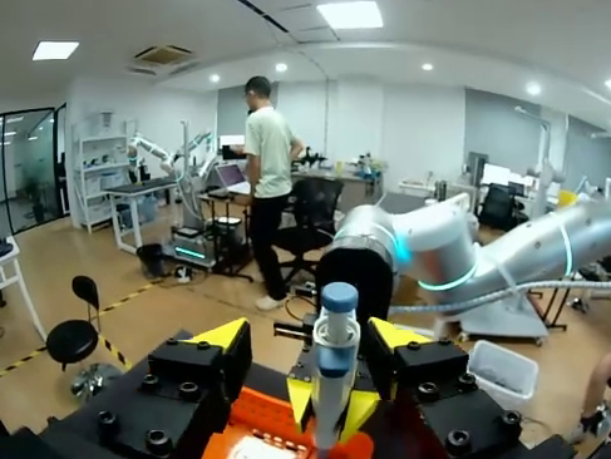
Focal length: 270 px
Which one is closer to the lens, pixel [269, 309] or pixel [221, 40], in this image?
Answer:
Pixel [269, 309]
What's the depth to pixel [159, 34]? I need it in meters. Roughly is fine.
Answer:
2.2 meters
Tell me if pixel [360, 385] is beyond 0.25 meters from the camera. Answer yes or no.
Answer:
No
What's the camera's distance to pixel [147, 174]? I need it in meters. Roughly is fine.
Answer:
4.3 meters
